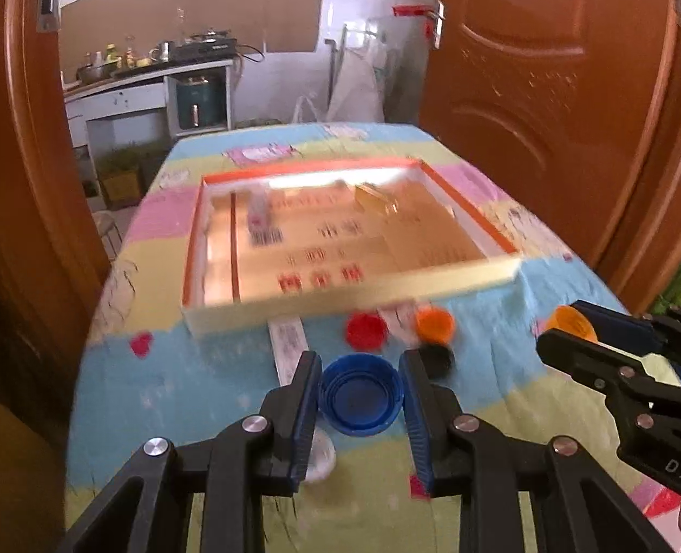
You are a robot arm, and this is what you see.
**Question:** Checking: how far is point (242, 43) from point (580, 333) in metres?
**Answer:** 2.199m

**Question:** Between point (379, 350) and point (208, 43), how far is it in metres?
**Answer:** 1.671m

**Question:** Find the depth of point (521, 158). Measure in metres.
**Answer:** 0.699m

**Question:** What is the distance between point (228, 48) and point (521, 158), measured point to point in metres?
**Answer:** 1.373m

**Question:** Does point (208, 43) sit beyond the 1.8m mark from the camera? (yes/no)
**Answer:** no

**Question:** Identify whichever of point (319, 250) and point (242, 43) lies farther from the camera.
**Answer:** point (242, 43)

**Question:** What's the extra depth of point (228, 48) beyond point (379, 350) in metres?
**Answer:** 1.006m

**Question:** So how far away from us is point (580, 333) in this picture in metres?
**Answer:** 0.137m

